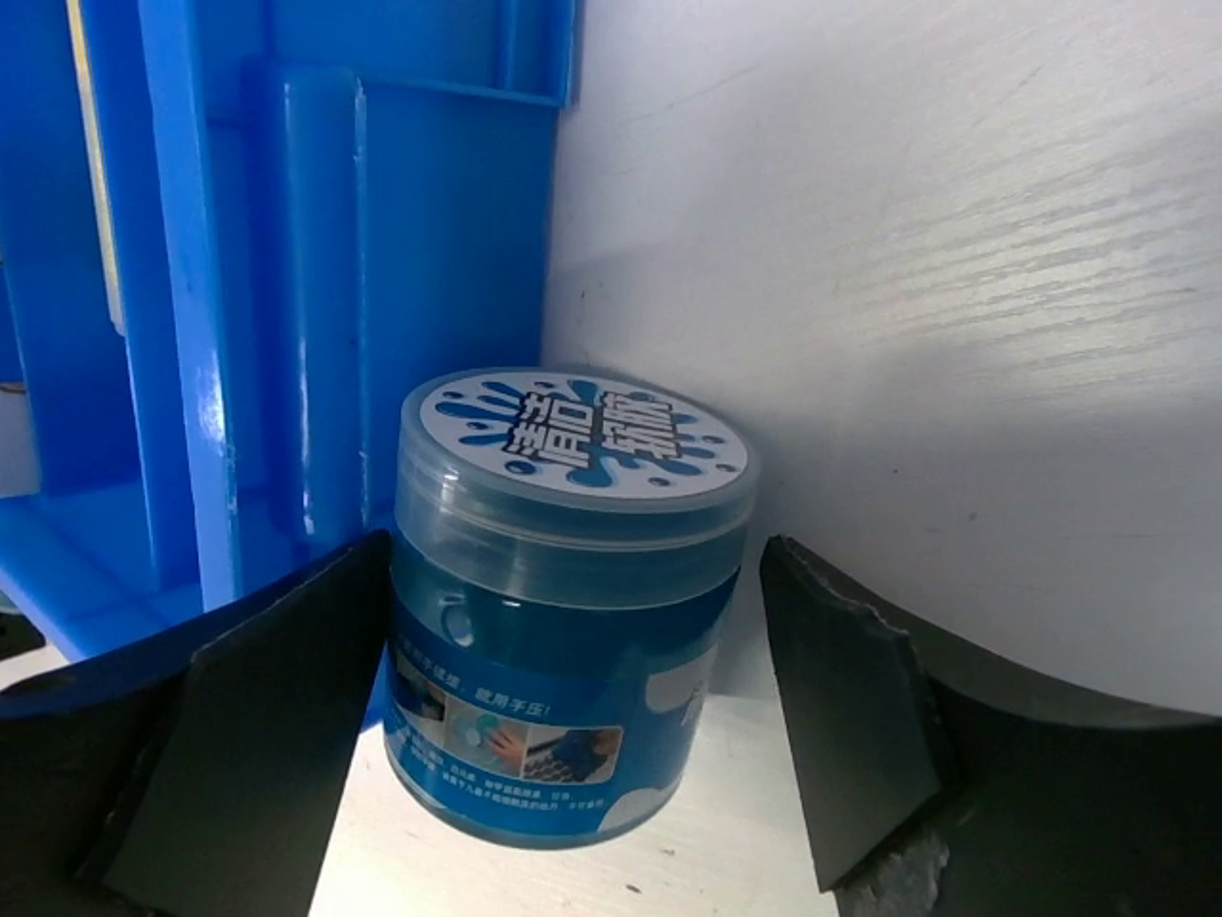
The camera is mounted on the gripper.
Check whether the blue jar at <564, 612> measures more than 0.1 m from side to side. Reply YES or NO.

NO

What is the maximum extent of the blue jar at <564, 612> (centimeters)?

I'd put the blue jar at <564, 612> at 8.9 cm.

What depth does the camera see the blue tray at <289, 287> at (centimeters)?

It's 11.3 cm away.

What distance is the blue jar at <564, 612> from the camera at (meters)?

The camera is 0.110 m from the blue jar at <564, 612>.

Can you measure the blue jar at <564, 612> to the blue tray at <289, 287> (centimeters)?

Looks like 6.4 cm.

